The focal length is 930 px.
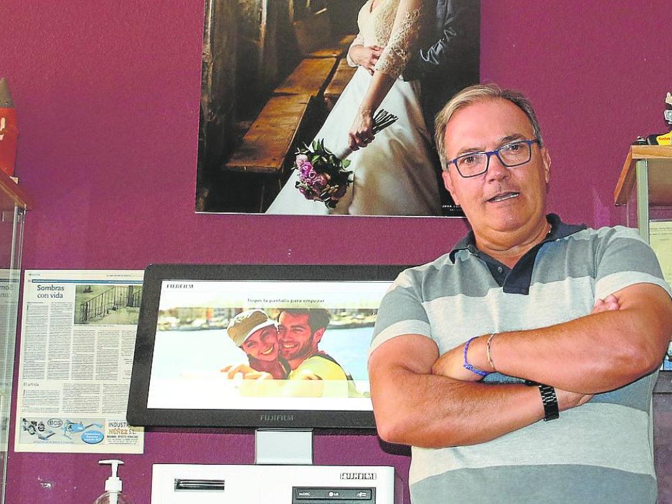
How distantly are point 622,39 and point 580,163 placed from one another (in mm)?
372

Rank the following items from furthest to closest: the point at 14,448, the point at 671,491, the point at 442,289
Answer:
the point at 14,448 > the point at 671,491 > the point at 442,289

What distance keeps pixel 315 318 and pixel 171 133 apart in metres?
0.71

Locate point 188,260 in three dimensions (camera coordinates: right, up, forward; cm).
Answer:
(-39, -2, 246)

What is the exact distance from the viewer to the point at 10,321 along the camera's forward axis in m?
2.35

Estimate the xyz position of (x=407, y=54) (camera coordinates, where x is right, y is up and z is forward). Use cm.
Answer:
(19, 54, 253)

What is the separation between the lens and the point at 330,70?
8.29 ft

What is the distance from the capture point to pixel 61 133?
2.53m

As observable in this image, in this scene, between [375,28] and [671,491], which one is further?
[375,28]

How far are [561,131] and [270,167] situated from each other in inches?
30.8

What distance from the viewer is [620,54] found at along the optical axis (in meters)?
2.51

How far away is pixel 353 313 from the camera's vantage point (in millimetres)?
2185

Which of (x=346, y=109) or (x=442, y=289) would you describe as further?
(x=346, y=109)

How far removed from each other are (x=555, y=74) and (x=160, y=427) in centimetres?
138

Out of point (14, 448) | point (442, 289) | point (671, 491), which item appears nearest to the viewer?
point (442, 289)

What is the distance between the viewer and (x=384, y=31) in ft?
8.34

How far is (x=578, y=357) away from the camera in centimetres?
138

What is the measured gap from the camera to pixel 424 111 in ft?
8.19

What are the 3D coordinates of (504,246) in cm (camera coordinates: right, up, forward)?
(31, 1, 171)

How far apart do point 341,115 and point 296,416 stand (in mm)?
852

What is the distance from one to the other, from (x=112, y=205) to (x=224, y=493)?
928 mm

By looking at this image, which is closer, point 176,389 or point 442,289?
point 442,289

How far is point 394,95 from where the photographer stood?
2.51 metres
